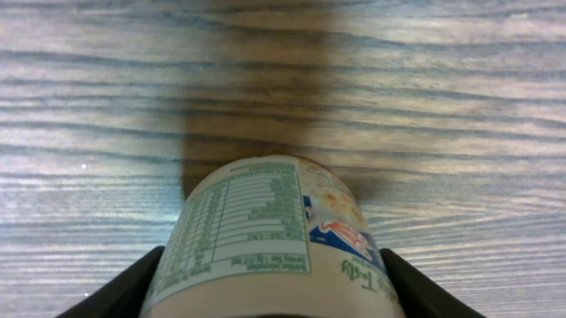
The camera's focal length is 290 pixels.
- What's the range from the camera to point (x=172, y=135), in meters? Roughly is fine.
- 0.09 m
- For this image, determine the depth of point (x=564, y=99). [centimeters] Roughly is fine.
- 9 cm
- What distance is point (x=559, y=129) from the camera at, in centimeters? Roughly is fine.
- 10 cm
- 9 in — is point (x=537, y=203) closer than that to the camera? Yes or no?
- Yes
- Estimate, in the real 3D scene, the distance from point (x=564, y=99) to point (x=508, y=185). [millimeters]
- 34 mm
